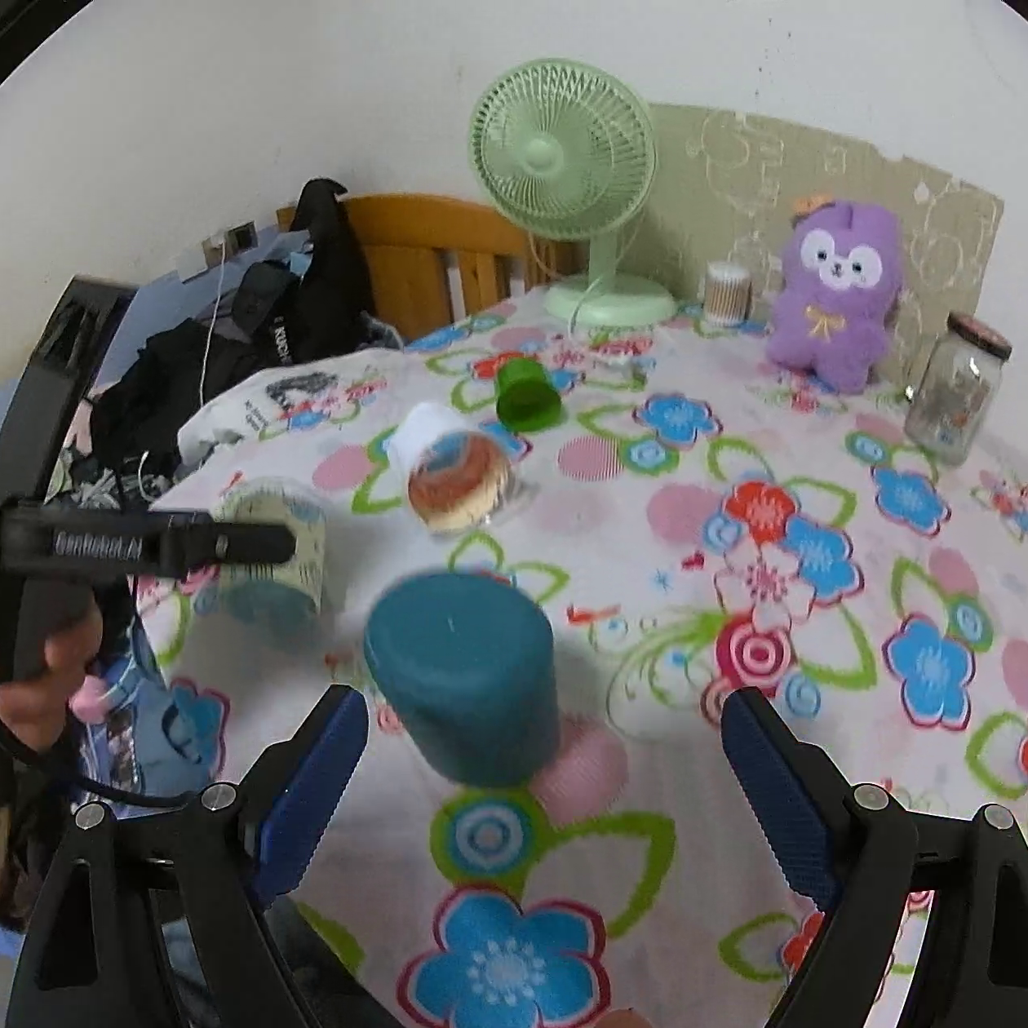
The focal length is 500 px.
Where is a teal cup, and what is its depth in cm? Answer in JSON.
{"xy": [466, 678], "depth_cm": 14.5}
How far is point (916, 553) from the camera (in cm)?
30.7
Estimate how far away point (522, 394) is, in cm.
39.9
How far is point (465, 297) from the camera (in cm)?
84.9
